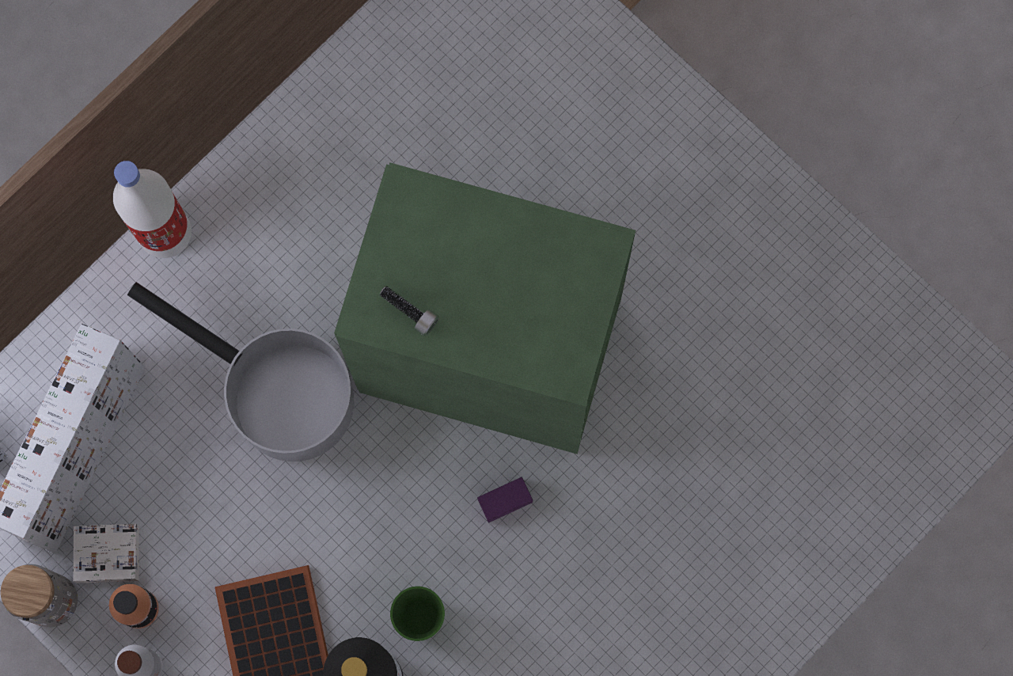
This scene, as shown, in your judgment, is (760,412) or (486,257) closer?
(486,257)

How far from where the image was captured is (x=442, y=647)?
2876mm

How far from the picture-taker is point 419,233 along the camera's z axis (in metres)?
2.598

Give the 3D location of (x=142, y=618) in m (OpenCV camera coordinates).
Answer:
(-0.481, 0.370, 2.810)

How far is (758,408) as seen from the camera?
115.76 inches

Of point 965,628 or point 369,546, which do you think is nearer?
point 369,546

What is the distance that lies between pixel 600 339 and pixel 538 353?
76mm

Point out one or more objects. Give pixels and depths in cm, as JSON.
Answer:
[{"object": "bottle", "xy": [138, 662], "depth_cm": 275.6}]

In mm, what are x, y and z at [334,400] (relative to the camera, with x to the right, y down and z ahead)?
(-238, 86, 2942)

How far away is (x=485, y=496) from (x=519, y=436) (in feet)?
0.322

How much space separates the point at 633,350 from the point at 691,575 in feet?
1.052

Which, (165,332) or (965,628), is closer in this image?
(165,332)

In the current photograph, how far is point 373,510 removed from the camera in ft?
9.562

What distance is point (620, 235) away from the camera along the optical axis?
8.517 ft

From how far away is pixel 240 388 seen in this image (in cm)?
294.6

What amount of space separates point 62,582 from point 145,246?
0.477m

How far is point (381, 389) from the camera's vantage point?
2864mm

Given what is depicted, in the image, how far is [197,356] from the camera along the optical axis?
116.52 inches
